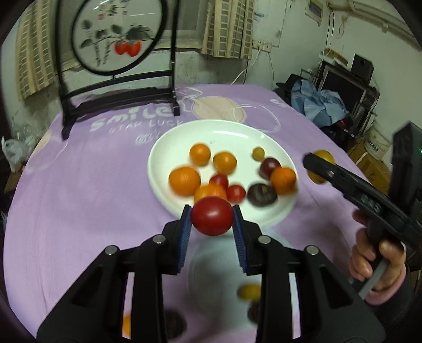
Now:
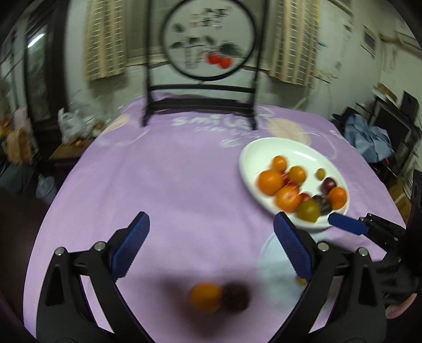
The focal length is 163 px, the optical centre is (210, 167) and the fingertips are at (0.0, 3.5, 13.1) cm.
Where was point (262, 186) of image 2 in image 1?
[175, 187]
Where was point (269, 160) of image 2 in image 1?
[190, 150]
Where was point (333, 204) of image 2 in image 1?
[278, 190]
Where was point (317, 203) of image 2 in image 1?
[255, 193]
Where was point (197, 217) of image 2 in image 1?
[108, 238]
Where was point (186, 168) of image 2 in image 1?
[97, 181]
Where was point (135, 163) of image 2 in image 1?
[54, 186]
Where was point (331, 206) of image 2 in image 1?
[276, 192]
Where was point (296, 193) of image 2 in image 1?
[222, 187]
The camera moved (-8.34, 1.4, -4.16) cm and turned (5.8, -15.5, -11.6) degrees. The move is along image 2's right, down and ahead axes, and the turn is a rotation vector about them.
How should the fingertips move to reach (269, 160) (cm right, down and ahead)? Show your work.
Match in image 1: (190, 150)
Lens distortion: too large to triangulate
Depth by eye ~ 35.5 cm
Right of the camera ~ 13.4 cm
Down from the camera ~ -1.6 cm
Offset = (right, down, depth) - fingertips = (13.4, -1.6, 35.5) - (0.0, 3.5, 13.1) = (13.4, -5.1, 22.4) cm
Is that point where the fingertips would close? no
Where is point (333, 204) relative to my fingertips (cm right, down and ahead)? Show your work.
Match in image 1: (278, 190)
Lens distortion: too large to triangulate
Depth by eye ~ 23.8 cm
Right of the camera ~ 23.3 cm
Down from the camera ~ 7.0 cm
Offset = (right, down, depth) - fingertips = (23.3, 7.0, 23.8) - (0.0, 3.5, 13.1) = (23.3, 3.5, 10.7) cm
Is that point where the fingertips would close? no
